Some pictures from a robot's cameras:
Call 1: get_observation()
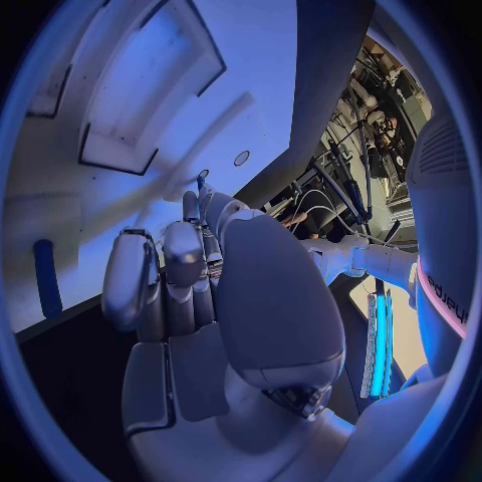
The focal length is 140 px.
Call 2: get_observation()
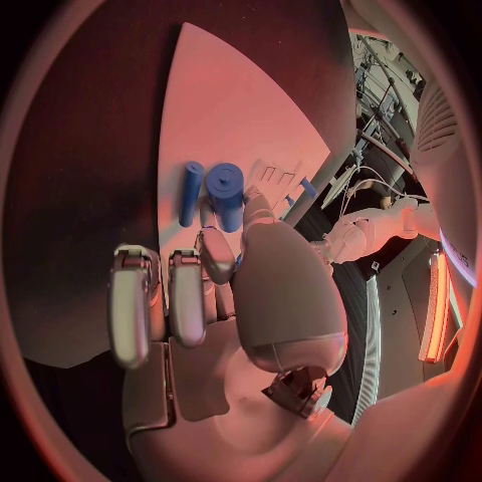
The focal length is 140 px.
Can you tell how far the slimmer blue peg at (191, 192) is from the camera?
Looking through the camera, the slimmer blue peg at (191, 192) is about 96 millimetres away.
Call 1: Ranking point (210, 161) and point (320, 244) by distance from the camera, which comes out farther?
From the camera's viewpoint, the farther of point (210, 161) and point (320, 244) is point (320, 244).
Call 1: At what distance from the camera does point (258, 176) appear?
Seen from the camera, point (258, 176) lies at a depth of 267 millimetres.
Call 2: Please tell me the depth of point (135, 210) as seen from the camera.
The picture puts point (135, 210) at a depth of 91 millimetres.
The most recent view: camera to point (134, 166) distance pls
Looking through the camera, point (134, 166) is about 70 millimetres away.
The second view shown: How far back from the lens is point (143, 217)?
From where the picture was taken, point (143, 217) is about 102 millimetres away.
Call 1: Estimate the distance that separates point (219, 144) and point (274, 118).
The straight-line distance between point (219, 144) and point (274, 118) is 76 millimetres.
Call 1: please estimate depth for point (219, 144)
The picture puts point (219, 144) at a depth of 111 millimetres.
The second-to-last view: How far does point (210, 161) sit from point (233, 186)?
The real-world distance between point (233, 186) and point (210, 161) is approximately 93 millimetres.
